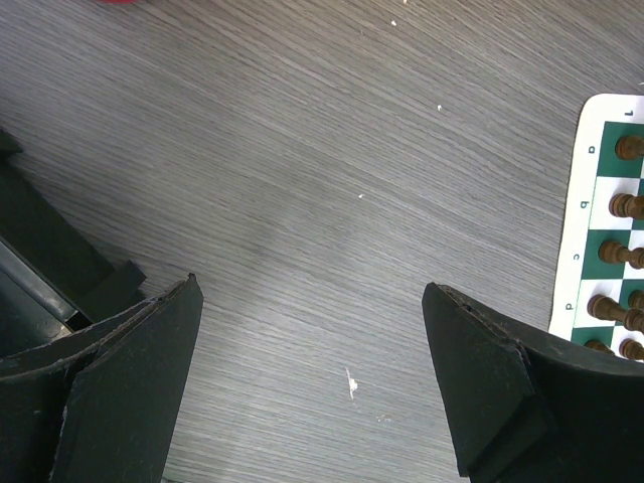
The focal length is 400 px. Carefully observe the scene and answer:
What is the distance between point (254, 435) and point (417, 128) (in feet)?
0.729

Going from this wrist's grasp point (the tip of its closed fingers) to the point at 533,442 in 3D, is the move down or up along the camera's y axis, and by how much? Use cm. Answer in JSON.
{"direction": "down", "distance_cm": 2.0}

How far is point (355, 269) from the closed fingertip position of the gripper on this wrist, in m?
0.103

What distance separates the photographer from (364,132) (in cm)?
23.5

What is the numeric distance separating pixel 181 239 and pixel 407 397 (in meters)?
0.184

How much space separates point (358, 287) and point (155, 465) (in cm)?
16.4

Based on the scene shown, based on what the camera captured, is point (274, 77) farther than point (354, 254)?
No

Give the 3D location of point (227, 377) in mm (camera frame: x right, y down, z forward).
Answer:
(-60, 84, 248)

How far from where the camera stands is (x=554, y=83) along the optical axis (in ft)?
0.828

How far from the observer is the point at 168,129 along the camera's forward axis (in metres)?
0.215

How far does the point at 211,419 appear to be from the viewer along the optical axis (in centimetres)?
25.1

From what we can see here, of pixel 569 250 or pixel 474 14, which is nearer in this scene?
pixel 474 14

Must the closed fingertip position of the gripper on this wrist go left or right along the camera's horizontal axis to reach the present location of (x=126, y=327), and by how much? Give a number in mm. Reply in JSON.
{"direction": "left", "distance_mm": 46}

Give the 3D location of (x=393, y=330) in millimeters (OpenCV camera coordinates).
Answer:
(47, 58, 263)

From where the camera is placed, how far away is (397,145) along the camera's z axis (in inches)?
9.47

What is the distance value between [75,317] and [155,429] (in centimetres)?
7.4

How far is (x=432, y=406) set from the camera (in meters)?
0.280

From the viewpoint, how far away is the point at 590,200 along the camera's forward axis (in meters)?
0.272

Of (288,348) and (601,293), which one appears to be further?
(601,293)

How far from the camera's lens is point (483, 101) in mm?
246

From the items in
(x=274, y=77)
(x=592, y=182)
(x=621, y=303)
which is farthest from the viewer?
(x=621, y=303)

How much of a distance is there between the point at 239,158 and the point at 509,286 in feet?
0.654

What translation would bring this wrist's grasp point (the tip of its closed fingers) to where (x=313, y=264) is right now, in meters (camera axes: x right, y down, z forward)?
(-0.003, -0.006, 0.095)

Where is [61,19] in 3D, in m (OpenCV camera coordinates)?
(-0.132, -0.113, 0.197)

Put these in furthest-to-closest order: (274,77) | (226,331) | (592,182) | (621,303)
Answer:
(621,303) > (592,182) > (226,331) > (274,77)

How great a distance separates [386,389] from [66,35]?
27.9 cm

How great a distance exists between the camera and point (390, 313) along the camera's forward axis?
0.853 ft
